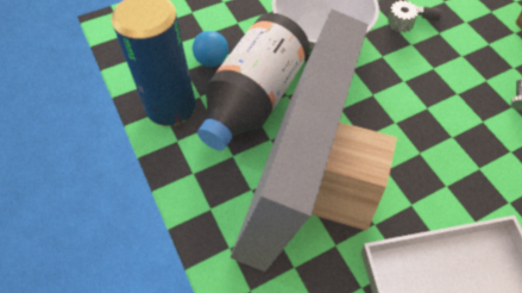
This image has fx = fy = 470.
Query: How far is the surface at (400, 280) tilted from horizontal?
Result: 0°
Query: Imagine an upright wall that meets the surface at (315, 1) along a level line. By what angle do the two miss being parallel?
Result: 42°
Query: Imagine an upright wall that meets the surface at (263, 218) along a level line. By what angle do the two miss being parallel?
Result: 0°
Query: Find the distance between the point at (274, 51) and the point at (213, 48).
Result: 3 inches
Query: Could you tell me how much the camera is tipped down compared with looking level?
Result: 58°
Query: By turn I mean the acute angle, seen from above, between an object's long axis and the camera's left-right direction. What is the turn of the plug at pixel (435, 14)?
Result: 16°
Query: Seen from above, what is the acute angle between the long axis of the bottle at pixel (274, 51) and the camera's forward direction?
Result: 30°
